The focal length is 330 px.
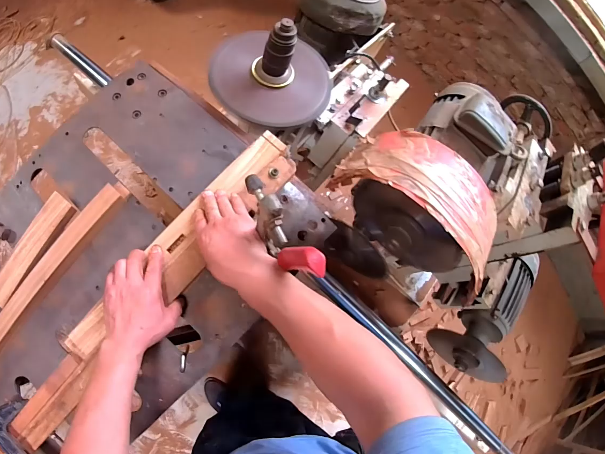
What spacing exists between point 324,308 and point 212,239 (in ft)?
0.56

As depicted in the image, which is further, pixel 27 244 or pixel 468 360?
pixel 468 360

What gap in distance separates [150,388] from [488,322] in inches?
27.80

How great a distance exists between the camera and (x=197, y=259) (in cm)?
45.7

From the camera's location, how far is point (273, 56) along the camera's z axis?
0.53 m

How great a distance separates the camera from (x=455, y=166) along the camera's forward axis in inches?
14.65

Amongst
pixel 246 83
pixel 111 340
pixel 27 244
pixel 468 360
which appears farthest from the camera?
pixel 468 360

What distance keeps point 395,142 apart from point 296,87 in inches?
10.65

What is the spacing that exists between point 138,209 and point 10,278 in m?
0.26

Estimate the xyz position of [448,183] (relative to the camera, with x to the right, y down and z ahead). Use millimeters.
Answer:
(175, -51, 361)

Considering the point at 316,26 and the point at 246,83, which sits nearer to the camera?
the point at 246,83

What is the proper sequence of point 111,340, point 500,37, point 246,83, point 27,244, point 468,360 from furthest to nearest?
point 500,37 → point 468,360 → point 246,83 → point 27,244 → point 111,340

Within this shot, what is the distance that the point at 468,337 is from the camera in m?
0.68

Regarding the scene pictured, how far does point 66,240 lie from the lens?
0.41m

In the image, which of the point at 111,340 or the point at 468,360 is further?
the point at 468,360

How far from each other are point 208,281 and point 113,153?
0.923 ft

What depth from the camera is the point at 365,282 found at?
0.98 m

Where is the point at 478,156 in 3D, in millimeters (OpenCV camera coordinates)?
(278, -108, 455)

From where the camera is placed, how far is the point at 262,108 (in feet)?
1.90

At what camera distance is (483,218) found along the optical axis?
373 millimetres

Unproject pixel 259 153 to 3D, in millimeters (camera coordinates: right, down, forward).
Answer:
(-70, -123, 537)

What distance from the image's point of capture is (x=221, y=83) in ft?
1.83

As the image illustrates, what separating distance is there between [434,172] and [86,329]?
1.734ft
